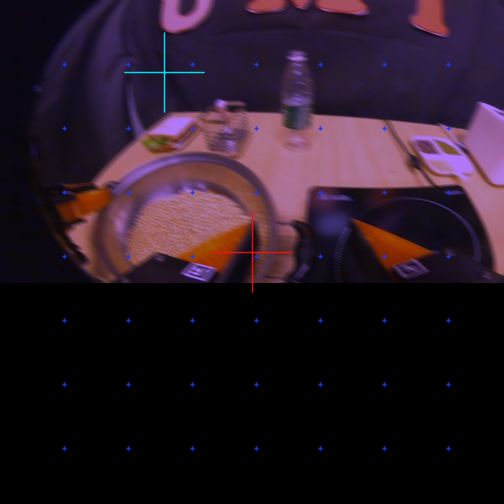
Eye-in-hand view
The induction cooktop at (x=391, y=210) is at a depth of 7 inches.
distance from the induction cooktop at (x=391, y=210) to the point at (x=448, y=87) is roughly 24 inches
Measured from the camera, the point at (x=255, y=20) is 18 inches away.
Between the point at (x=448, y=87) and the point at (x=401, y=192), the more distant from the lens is the point at (x=448, y=87).
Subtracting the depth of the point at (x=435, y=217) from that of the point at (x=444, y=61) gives 7 inches.
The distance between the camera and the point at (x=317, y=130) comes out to 18 inches.
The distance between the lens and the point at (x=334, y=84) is 20 inches.
